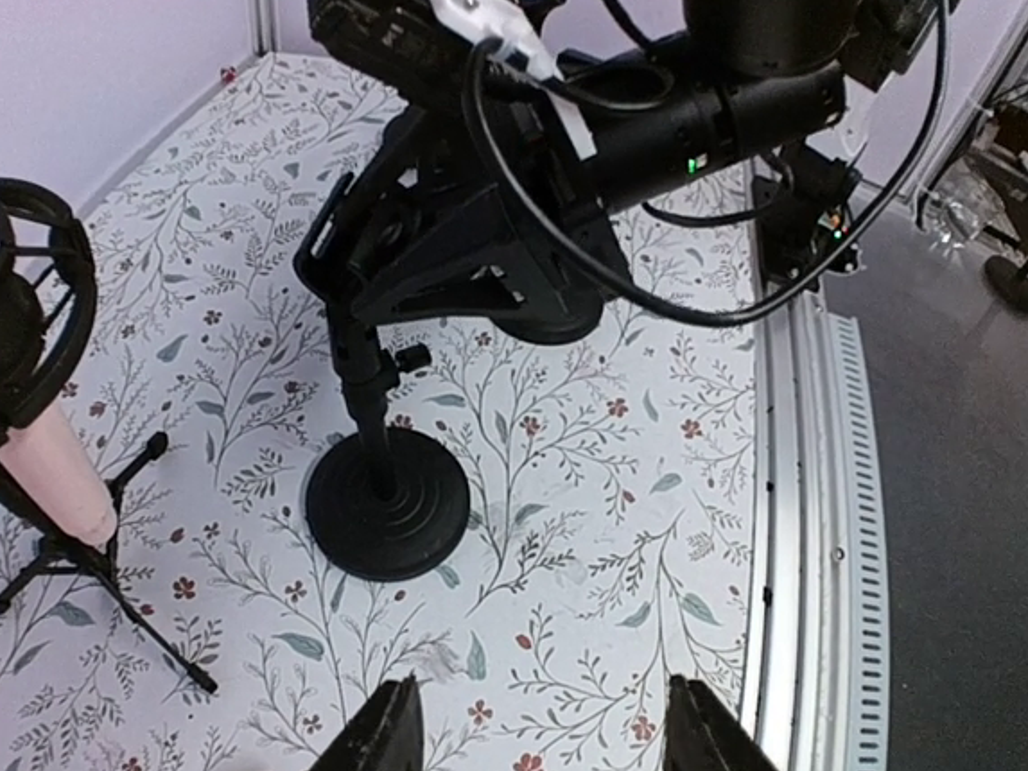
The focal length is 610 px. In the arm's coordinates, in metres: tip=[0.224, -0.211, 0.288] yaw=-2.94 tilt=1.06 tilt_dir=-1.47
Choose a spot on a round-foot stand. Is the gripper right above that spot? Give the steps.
Round-foot stand: at (381, 540)
Spot straight below the gripper: (463, 750)
Error right in the picture ≈ -0.059 m
Error up in the picture ≈ 0.129 m
Picture right, in the arm's axes = (cos(yaw), sin(yaw)) = (cos(-2.94), sin(-2.94)) = (-0.980, -0.200)
Picture up, in the arm's axes = (-sin(yaw), cos(yaw)) = (0.200, -0.980)
Move = error right × picture right + error up × picture up = -0.059 × (-0.980, -0.200) + 0.129 × (0.200, -0.980) = (0.084, -0.115) m
New position = tip + move = (0.224, -0.211) + (0.084, -0.115) = (0.308, -0.326) m
Distance to move = √(0.084² + (-0.115)²) = 0.142 m
Lined up (within 0.02 m)? 0.142 ≥ 0.02, so no
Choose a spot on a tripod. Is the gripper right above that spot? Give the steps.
Tripod: at (63, 554)
Spot straight below the gripper: (463, 750)
Error right in the picture ≈ -0.250 m
Error up in the picture ≈ 0.072 m
Picture right, in the arm's axes = (cos(yaw), sin(yaw)) = (cos(-2.94), sin(-2.94)) = (-0.980, -0.200)
Picture up, in the arm's axes = (-sin(yaw), cos(yaw)) = (0.200, -0.980)
Move = error right × picture right + error up × picture up = -0.250 × (-0.980, -0.200) + 0.072 × (0.200, -0.980) = (0.259, -0.021) m
New position = tip + move = (0.224, -0.211) + (0.259, -0.021) = (0.483, -0.232) m
Distance to move = √(0.259² + (-0.021)²) = 0.260 m
Lined up (within 0.02 m)? 0.260 ≥ 0.02, so no
